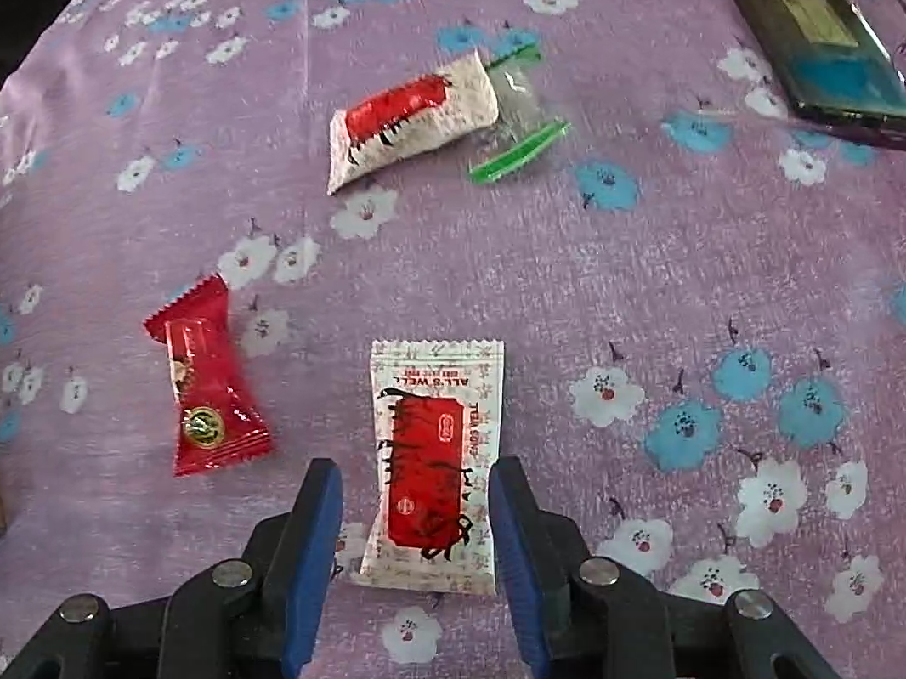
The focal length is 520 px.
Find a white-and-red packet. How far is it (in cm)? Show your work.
Position in the image: (432, 466)
Edge pixels: (425, 591), (434, 341)
Span in the image = √((434 − 425)² + (591 − 341)²) = 250 px
Actual span ≈ 6.8 cm
Distance = focal length × actual span ÷ span in the image = 520 × 6.8 ÷ 250 = 14.1 cm
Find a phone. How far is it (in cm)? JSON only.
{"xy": [818, 33], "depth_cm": 15.5}
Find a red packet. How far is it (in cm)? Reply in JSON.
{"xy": [206, 381], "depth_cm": 15.8}
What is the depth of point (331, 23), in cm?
24.2
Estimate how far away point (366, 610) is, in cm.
13.3
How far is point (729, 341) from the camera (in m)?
0.134
